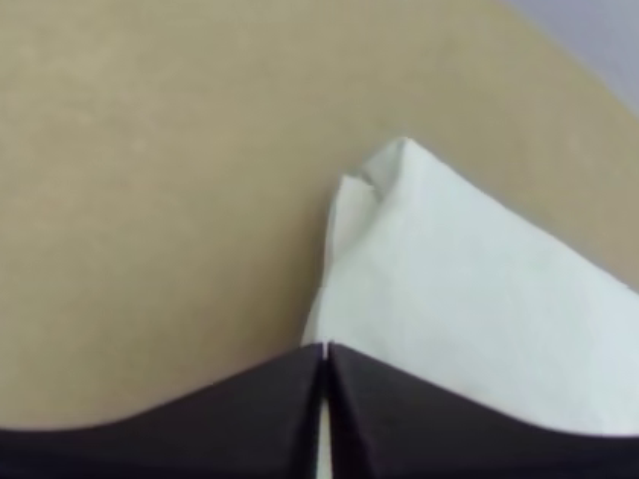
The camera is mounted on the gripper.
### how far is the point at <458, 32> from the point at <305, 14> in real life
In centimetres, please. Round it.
My estimate is 9 cm.

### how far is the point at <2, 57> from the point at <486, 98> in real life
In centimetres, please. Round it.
My estimate is 23 cm.

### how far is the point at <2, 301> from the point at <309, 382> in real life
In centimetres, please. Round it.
My estimate is 12 cm.

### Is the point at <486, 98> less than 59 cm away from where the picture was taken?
yes

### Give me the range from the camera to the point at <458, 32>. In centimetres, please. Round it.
Around 27 cm.

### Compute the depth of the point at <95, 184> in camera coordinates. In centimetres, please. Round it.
Estimated at 17 cm.

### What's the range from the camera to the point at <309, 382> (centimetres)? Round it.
I'd say 8 cm.

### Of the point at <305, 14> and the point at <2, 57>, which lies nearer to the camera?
The point at <2, 57> is nearer.

